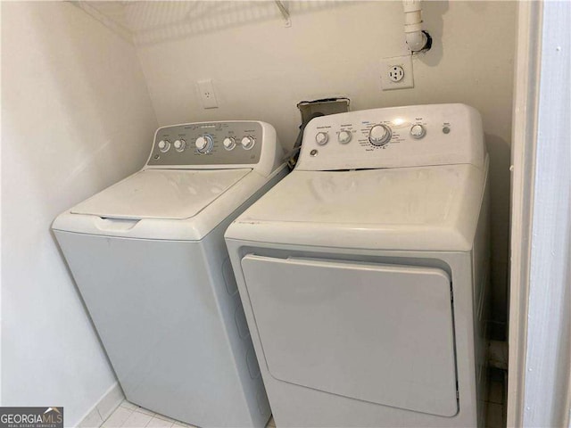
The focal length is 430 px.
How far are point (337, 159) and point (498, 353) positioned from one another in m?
0.83

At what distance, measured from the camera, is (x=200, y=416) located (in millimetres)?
1488

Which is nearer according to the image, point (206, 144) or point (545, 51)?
point (545, 51)

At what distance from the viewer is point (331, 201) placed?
42.7 inches

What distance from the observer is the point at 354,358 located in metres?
1.06

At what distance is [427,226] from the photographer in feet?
2.84

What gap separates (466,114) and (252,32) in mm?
811

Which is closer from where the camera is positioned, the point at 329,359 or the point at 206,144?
the point at 329,359

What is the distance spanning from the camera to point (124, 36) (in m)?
1.73

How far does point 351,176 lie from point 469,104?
1.53 ft

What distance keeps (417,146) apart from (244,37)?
0.78 metres

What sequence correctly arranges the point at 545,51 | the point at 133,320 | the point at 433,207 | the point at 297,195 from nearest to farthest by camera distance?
the point at 545,51
the point at 433,207
the point at 297,195
the point at 133,320

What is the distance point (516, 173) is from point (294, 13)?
1.12m

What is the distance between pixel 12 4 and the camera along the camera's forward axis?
1.29 m

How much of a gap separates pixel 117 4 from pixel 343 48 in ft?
3.08

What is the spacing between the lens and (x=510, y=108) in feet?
4.27

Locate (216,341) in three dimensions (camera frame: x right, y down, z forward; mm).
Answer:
(-205, 379, 1261)

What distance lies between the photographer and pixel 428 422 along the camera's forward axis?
1061mm

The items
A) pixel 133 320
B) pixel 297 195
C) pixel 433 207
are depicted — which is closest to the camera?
pixel 433 207

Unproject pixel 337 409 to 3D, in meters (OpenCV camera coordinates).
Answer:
(0.15, 0.55, 1.19)

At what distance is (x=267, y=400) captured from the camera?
1485mm

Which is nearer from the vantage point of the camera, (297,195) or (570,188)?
(570,188)

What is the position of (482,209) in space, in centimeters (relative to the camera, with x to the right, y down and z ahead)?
(49, -1, 105)
